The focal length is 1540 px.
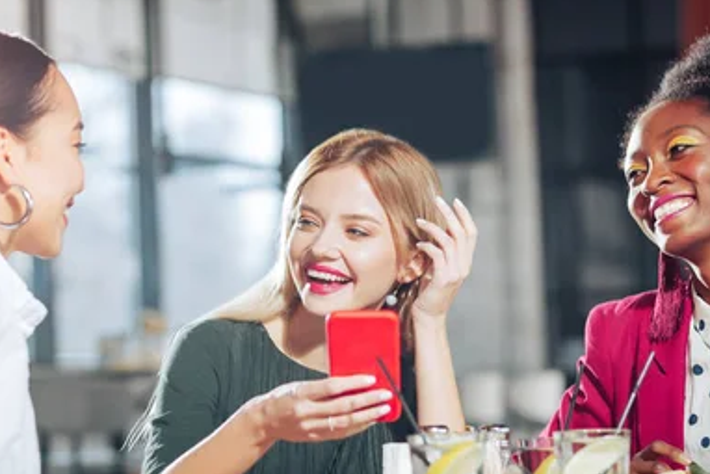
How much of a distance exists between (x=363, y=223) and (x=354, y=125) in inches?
290

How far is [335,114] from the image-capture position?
9.78 m

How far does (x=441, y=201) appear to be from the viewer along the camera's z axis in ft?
7.83

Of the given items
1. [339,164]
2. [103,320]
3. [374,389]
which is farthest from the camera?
[103,320]

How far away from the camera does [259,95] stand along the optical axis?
10.5 meters

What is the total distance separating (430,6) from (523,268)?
1.99 metres

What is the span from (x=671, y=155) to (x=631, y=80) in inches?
324

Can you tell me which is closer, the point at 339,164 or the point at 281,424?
the point at 281,424

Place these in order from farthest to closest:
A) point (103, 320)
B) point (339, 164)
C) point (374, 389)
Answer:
point (103, 320), point (339, 164), point (374, 389)

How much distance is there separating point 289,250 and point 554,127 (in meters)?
8.58

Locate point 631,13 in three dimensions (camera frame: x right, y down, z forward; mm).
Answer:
(1890, -1527, 10596)

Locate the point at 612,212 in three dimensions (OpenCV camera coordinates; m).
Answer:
(1.77, -0.17, 10.61)

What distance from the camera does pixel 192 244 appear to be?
32.7 ft

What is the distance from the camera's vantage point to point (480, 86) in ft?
33.3

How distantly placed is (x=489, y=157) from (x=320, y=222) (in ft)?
26.8

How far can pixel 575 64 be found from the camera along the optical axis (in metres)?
10.8

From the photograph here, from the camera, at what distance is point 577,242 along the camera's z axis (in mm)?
10775

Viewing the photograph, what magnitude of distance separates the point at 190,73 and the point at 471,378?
2.91m

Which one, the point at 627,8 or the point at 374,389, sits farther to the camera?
the point at 627,8

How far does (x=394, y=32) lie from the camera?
439 inches

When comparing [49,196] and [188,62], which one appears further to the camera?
[188,62]

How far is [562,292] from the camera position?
10732mm

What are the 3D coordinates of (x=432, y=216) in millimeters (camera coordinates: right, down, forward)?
(121, -32, 2415)
